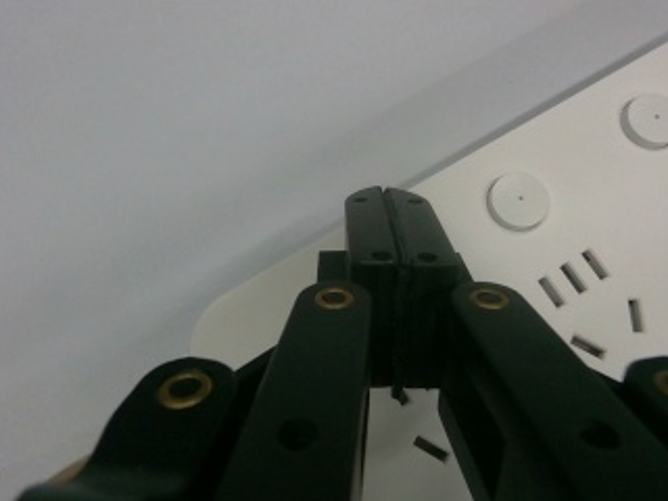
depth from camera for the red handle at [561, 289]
Not visible.
What is the distance between point [207, 65] and point [332, 99], measured point to point?
Roughly 4.7 centimeters.
Tell me the distance from the viewpoint to the sockets at [577, 282].
Roughly 10.3 centimeters.
